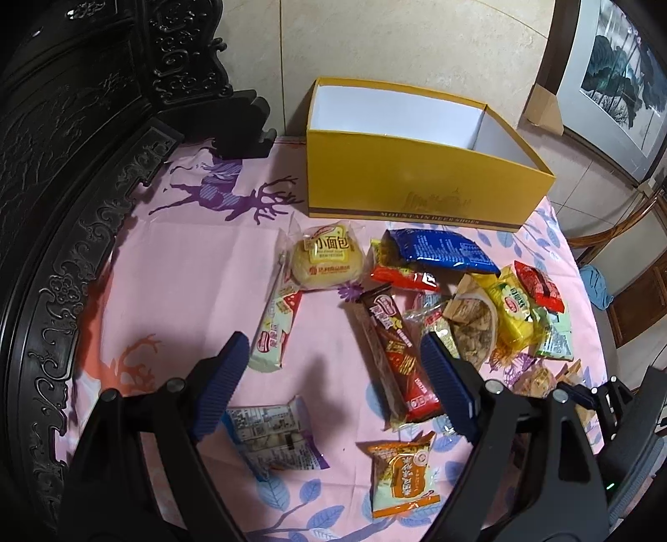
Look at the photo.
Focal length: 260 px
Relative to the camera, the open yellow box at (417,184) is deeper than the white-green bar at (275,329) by forty-four millimetres.
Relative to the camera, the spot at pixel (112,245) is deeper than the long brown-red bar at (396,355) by thirty millimetres.
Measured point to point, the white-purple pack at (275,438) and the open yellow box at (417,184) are two hundred eighty-two millimetres apart.
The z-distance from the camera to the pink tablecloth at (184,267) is two hundred sixty-four millimetres.
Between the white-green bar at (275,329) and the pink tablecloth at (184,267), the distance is one hundred forty-three millimetres.
